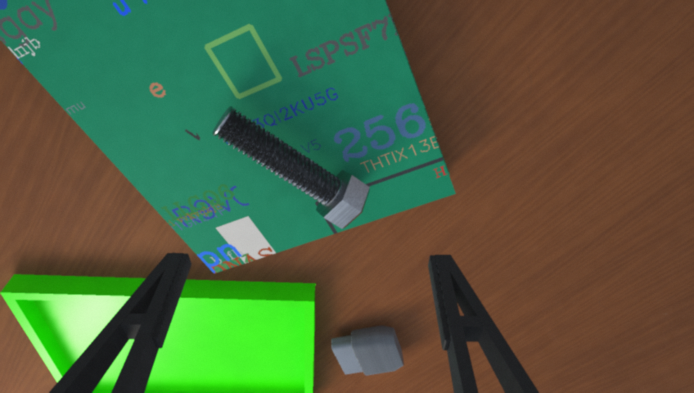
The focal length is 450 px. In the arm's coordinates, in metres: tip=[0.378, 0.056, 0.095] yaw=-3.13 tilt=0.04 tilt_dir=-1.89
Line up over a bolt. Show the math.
Bolt: pixel (295, 169)
Spot straight below the gripper: (318, 142)
Gap right in the picture ~ -0.008 m
Gap up in the picture ~ -0.003 m
Picture right, in the arm's axes = (cos(yaw), sin(yaw)) = (cos(-3.13), sin(-3.13)) = (-1.000, -0.012)
Picture up, in the arm's axes = (-sin(yaw), cos(yaw)) = (0.012, -1.000)
Move = gap right * picture right + gap up * picture up = -0.008 * (-1.000, -0.012) + (-0.003) * (0.012, -1.000) = (0.008, 0.003) m
Target = tip + move = (0.378, 0.056) + (0.008, 0.003) = (0.386, 0.059) m
Distance to move = sqrt(0.008**2 + 0.003**2) = 0.009 m
Lined up already (within 0.02 m)? 0.009 < 0.02, so yes
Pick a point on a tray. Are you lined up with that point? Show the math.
Tray: pixel (193, 336)
Spot straight below the gripper: (318, 142)
Gap right in the picture ~ -0.077 m
Gap up in the picture ~ -0.137 m
Picture right, in the arm's axes = (cos(yaw), sin(yaw)) = (cos(-3.13), sin(-3.13)) = (-1.000, -0.012)
Picture up, in the arm's axes = (-sin(yaw), cos(yaw)) = (0.012, -1.000)
Move = gap right * picture right + gap up * picture up = -0.077 * (-1.000, -0.012) + (-0.137) * (0.012, -1.000) = (0.075, 0.138) m
Target = tip + move = (0.378, 0.056) + (0.075, 0.138) = (0.453, 0.194) m
Distance to move = sqrt(0.075**2 + 0.138**2) = 0.157 m
Lined up (within 0.02 m)? 0.157 >= 0.02, so no
